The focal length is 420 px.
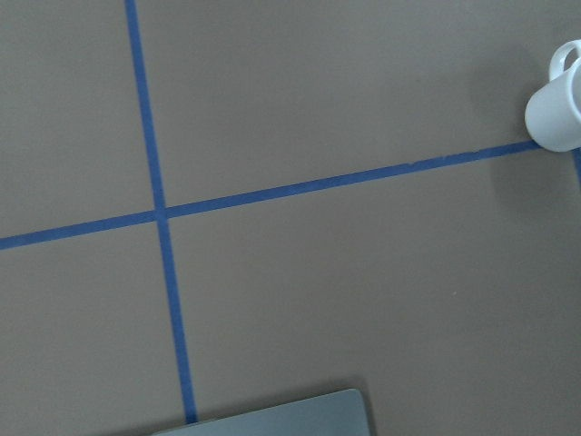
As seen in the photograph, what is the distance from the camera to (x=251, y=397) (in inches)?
14.51

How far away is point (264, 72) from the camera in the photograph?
0.401 m

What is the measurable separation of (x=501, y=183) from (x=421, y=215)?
3.37 inches

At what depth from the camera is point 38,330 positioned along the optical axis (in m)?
0.361

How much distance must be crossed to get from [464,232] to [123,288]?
317 mm

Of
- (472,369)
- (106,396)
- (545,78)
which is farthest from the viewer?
(545,78)

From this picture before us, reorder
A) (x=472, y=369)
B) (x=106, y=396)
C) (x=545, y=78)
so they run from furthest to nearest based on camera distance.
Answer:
(x=545, y=78), (x=472, y=369), (x=106, y=396)

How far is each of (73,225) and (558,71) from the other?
0.474 metres

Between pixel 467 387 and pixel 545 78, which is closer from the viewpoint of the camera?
pixel 467 387

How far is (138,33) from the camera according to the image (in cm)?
39.5

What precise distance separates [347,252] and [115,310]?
21.2 centimetres

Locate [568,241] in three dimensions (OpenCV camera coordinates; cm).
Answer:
(26.8, 2.1, 40.4)

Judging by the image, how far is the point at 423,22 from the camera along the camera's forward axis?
0.417 m

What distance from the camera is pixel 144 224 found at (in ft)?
1.240

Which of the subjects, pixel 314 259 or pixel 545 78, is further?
pixel 545 78

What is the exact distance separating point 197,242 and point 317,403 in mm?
178

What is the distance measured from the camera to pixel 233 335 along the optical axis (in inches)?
14.70

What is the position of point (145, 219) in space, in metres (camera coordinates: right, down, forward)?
(-0.130, 0.000, 0.379)

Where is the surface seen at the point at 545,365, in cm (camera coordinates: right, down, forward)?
(23.6, 13.5, 39.0)

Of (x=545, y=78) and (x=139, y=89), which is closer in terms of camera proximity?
(x=139, y=89)

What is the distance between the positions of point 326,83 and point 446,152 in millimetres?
133

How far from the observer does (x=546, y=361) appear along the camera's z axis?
1.280ft

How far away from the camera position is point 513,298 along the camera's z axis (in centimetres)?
39.5
